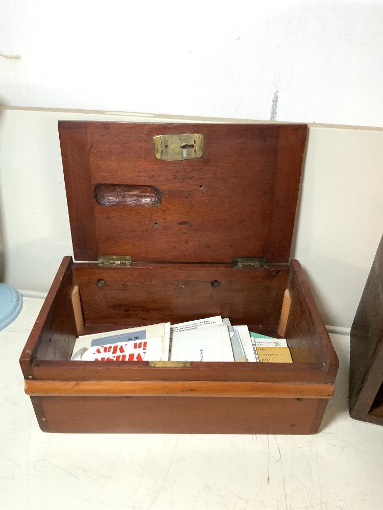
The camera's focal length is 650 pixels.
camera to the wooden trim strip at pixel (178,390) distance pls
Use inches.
28in
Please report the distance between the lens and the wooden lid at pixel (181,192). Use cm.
82cm
